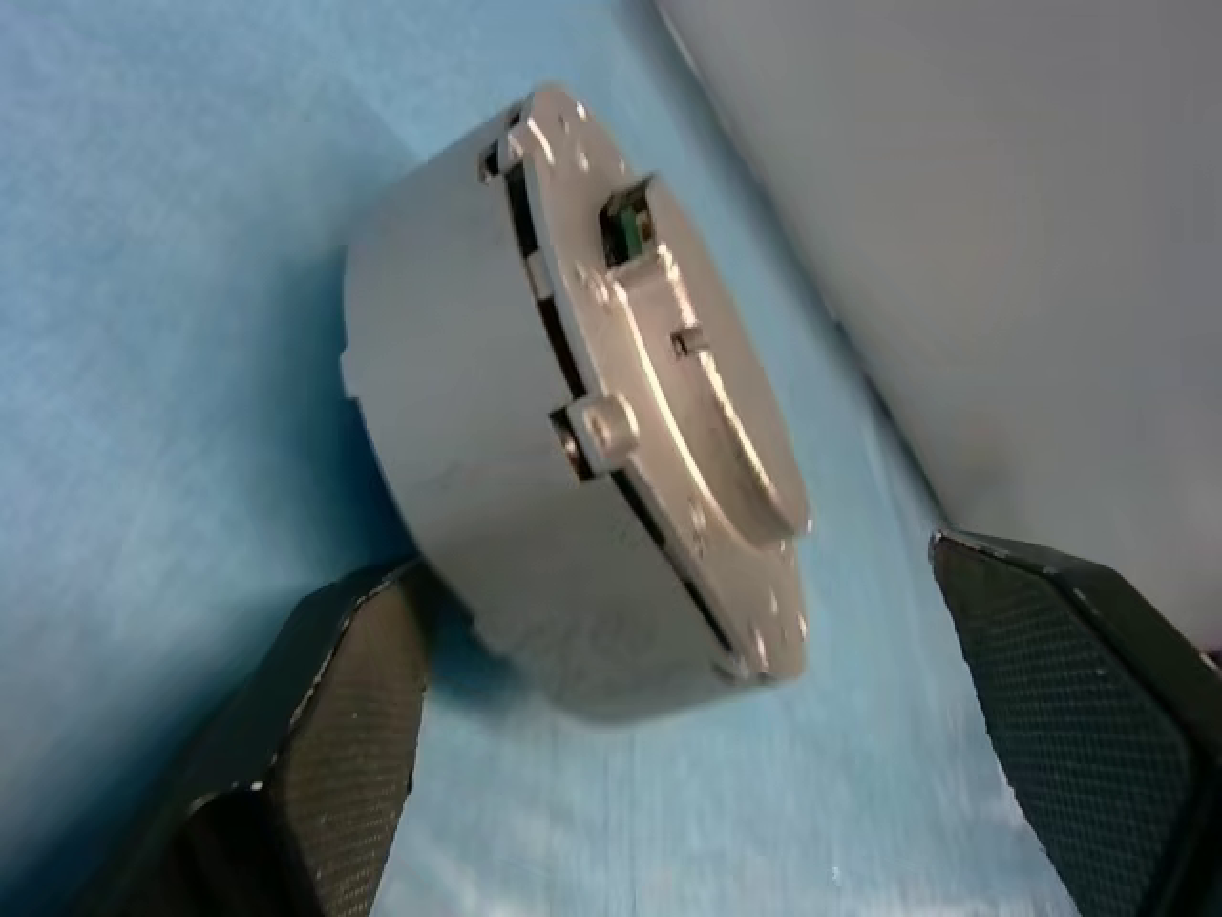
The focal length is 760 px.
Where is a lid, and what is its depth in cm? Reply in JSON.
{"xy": [674, 423], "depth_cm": 9.2}
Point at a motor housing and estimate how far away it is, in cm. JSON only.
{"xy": [499, 478], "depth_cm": 8.7}
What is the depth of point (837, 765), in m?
0.21
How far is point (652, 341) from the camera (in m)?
0.10
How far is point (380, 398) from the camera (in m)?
0.09
